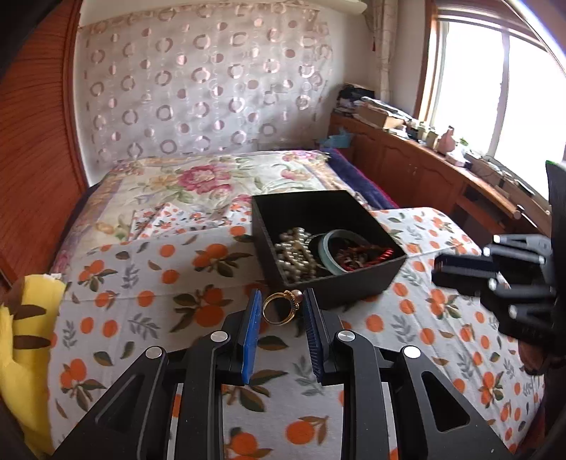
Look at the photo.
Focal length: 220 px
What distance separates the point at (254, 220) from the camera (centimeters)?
24 cm

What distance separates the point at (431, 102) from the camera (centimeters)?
131 cm

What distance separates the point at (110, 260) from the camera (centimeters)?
21 cm

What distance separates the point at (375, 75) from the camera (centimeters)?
154 cm

